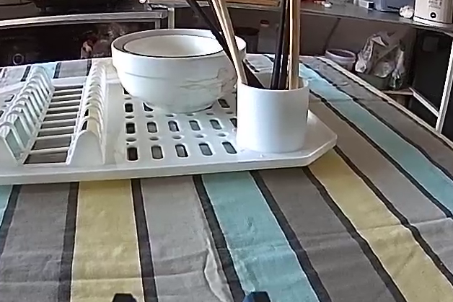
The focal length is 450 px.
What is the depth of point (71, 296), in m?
0.251
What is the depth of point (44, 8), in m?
1.328
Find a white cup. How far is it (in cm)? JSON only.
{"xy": [272, 117], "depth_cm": 38.1}
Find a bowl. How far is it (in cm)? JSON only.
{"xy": [172, 68], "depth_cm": 43.2}
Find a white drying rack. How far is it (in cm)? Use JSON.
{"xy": [43, 130], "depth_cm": 44.8}
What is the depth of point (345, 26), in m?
1.686
